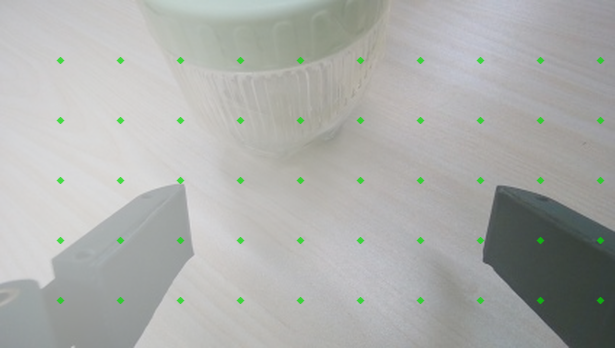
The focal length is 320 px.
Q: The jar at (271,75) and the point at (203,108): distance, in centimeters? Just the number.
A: 3.3
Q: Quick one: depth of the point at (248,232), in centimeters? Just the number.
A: 12.5
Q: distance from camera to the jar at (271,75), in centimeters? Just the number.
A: 8.7
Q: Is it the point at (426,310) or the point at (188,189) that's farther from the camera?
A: point at (188,189)
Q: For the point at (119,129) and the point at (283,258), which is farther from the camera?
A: point at (119,129)
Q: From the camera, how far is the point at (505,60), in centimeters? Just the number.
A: 17.1
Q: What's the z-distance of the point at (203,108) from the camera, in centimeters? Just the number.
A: 10.7
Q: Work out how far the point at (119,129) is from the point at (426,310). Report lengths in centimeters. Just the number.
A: 15.9
